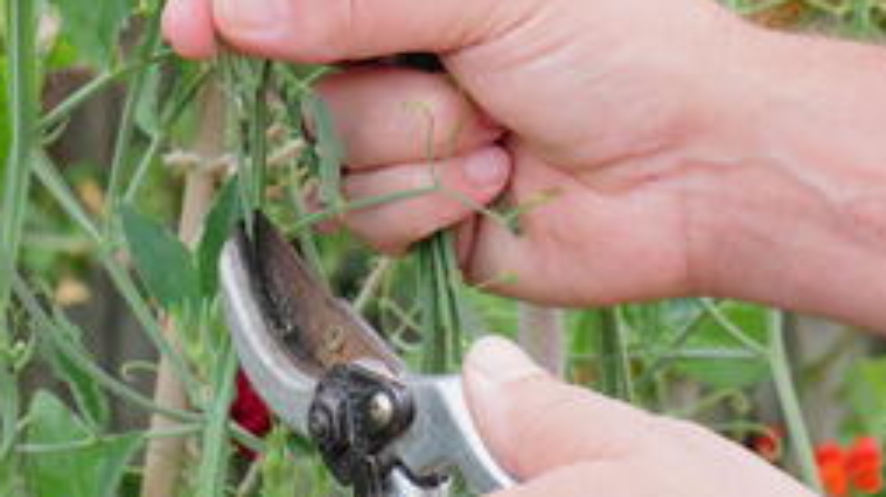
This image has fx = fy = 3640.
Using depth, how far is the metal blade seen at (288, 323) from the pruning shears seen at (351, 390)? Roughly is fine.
49 mm
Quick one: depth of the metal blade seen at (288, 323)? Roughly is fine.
807 mm
